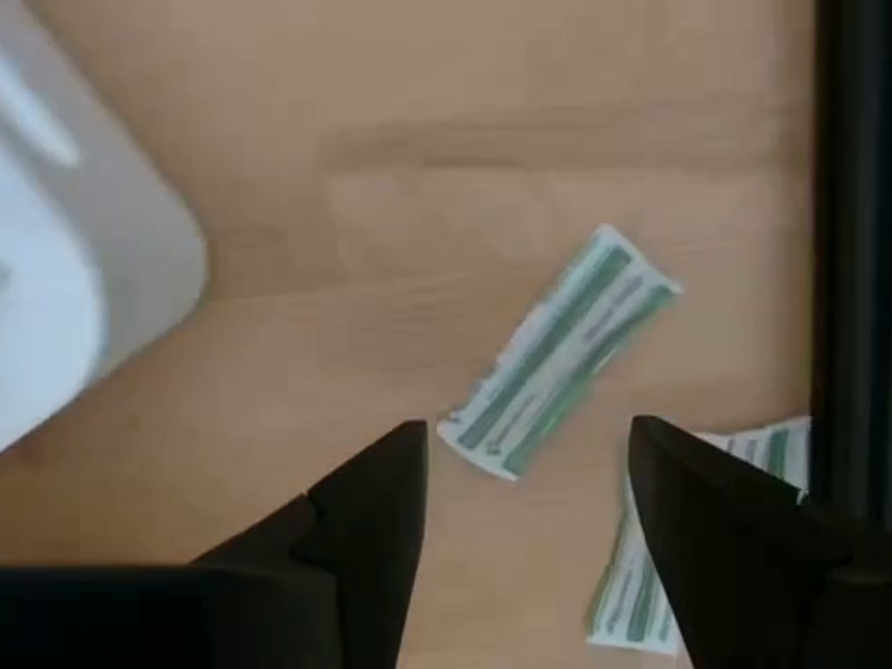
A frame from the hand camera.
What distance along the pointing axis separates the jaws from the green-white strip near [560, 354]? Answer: That'd be 8.9 cm.
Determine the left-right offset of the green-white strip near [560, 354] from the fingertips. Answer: About 1.9 cm to the right, I think.
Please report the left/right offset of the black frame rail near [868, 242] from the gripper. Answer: It's 11.2 cm to the right.
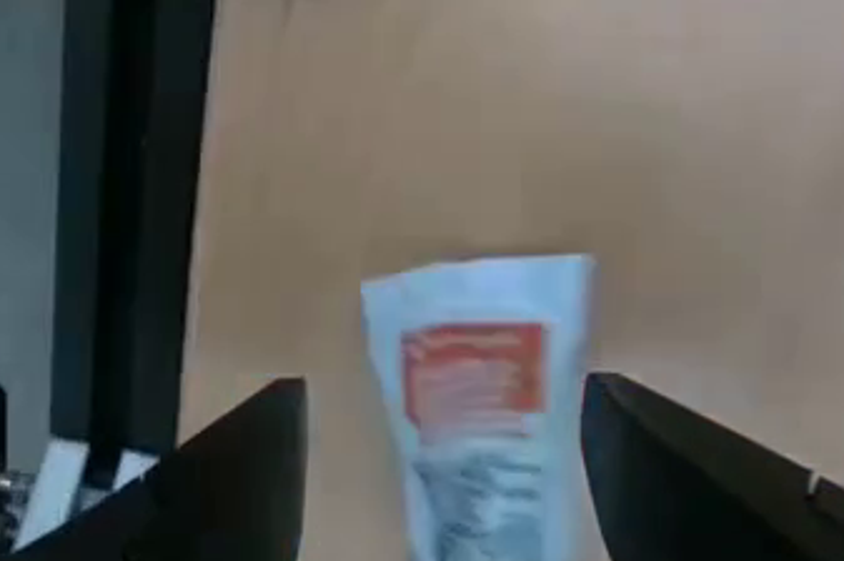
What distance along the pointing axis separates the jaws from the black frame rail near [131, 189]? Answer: That'd be 0.9 cm.
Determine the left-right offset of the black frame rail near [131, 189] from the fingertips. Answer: About 4.2 cm to the left, I think.
